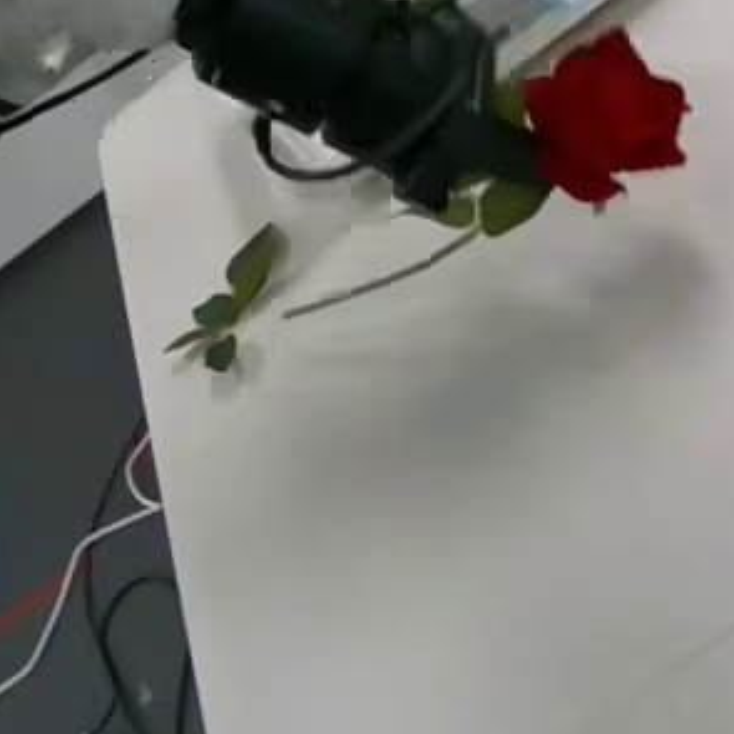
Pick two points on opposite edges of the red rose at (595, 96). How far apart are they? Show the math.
True span: about 6.8 cm
Endpoints: (573, 52), (632, 170)
Span in pixels = sqrt((632 - 573)^2 + (170 - 52)^2) = 132 px
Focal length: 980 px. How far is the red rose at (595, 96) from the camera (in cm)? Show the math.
Depth = focal length * true span / span in pixels = 980 * 6.8 / 132 = 50.5 cm
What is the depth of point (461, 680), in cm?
46.5
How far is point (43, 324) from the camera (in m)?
2.475
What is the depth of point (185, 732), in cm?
146.1
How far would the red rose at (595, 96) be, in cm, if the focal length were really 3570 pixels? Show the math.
Depth = focal length * true span / span in pixels = 3570 * 6.8 / 132 = 183.9 cm
